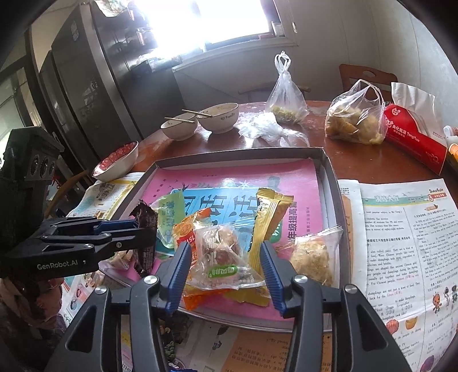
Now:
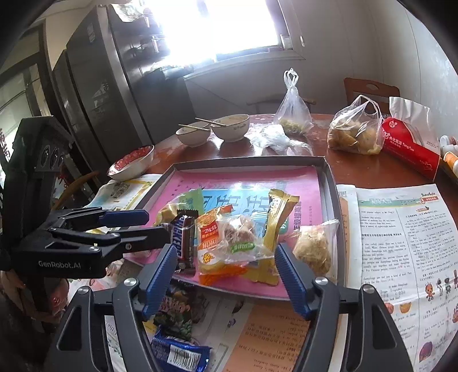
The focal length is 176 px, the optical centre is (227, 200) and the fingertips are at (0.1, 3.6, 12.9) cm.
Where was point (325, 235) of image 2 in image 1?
[325, 248]
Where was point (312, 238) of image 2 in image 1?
[309, 254]
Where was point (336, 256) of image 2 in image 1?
[338, 271]
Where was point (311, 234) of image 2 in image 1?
[309, 248]
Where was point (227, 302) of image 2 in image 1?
[212, 323]
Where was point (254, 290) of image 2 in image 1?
[240, 311]
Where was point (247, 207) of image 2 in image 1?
[233, 210]
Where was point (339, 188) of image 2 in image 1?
[340, 184]
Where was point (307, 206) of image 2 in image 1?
[304, 207]
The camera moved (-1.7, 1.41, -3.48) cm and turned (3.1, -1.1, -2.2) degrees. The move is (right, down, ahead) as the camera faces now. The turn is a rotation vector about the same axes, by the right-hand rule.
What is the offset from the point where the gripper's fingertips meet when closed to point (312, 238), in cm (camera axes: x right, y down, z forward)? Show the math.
In image 1: (309, 254)
Lens distortion: large, but it mostly cancels out here
Without the rotation = (309, 254) rotated by (-3.1, 1.1, 2.2) degrees = (312, 268)
Shift in y = 268 - 238 = 30 px
Pixels from centre = 268 - 200 = 68 px
Depth = (focal length × move down - pixels from centre × move ahead) / shift = (176 × 1.41 - 68 × (-3.48)) / 30 = (248.16 - (-236.64)) / 30 = 484.8 / 30 = 16.2 cm
Right of the camera ≈ 8.7 cm
Down from the camera ≈ 3.9 cm
From the fingertips = (right, down, depth) - fingertips = (8.7, 3.9, 16.2) - (0.1, 3.6, 12.9) = (8.6, 0.3, 3.3) cm
Between the fingers? no
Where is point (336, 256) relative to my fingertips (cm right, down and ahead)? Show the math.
In image 1: (338, 271)
Lens distortion: too large to triangulate
Depth by eye ≈ 14.6 cm
Right of the camera ≈ 11.1 cm
Down from the camera ≈ 5.7 cm
From the fingertips = (right, down, depth) - fingertips = (11.1, 5.7, 14.6) - (0.1, 3.6, 12.9) = (11.0, 2.1, 1.7) cm
Between the fingers? no
